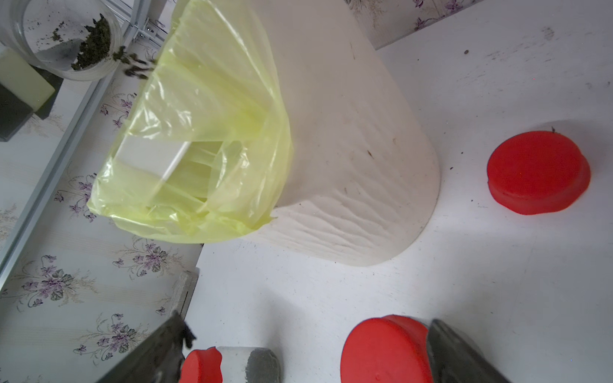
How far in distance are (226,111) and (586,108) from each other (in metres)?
0.328

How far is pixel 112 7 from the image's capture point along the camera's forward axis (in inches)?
24.80

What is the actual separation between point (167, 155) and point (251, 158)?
0.044 metres

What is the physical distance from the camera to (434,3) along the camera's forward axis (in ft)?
1.391

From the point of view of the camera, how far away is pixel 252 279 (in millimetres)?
523

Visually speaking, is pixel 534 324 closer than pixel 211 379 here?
Yes

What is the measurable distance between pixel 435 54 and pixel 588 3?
15.7 cm

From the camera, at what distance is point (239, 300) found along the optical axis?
0.529 m

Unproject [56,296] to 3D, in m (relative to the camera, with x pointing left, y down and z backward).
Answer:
(0.611, 0.238, -0.598)

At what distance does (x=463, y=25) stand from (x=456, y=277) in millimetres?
342

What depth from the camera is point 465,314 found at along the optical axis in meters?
0.248

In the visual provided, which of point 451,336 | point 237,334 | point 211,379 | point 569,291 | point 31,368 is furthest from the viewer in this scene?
point 31,368

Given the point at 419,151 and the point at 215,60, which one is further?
the point at 419,151

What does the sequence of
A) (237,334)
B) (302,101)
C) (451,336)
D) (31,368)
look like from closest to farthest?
(451,336)
(302,101)
(237,334)
(31,368)

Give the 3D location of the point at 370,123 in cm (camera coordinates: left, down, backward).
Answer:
(-5.1, -5.0, -19.8)

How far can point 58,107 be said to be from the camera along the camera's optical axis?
23.28 inches

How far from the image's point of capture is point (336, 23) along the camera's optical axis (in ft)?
0.545

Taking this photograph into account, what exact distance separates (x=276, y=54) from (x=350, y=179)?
10.6 cm

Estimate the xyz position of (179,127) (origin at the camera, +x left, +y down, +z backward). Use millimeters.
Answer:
(61, -29, -119)

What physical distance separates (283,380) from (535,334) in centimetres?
31.7

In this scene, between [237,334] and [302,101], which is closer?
[302,101]

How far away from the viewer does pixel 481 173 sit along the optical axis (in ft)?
0.929

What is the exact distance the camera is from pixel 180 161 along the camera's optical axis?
0.445 ft
